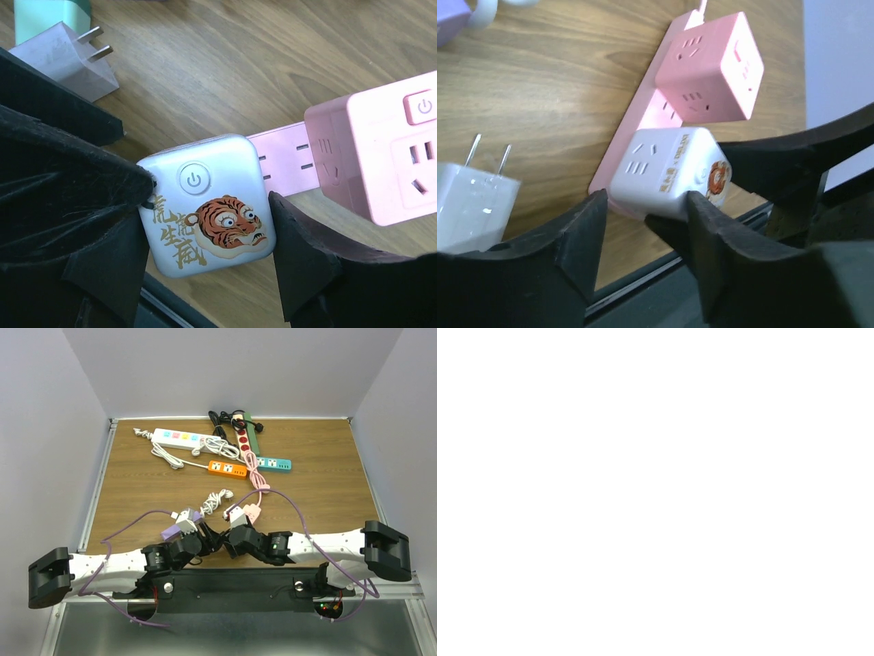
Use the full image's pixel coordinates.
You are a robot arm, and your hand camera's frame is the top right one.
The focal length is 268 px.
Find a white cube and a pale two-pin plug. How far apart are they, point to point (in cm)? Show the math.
White cube: pixel (669, 171), depth ≈ 15.9 cm
Pale two-pin plug: pixel (475, 202), depth ≈ 10.3 cm
Difference across the image ≈ 7.9 cm
Depth difference = 15.9 − 10.3 = 5.6 cm
Distance = √(difference across the image² + depth difference²) = √(7.9² + 5.6²) = 9.7 cm
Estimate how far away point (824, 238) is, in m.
0.13
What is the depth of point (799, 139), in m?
0.16
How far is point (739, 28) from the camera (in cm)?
19.2
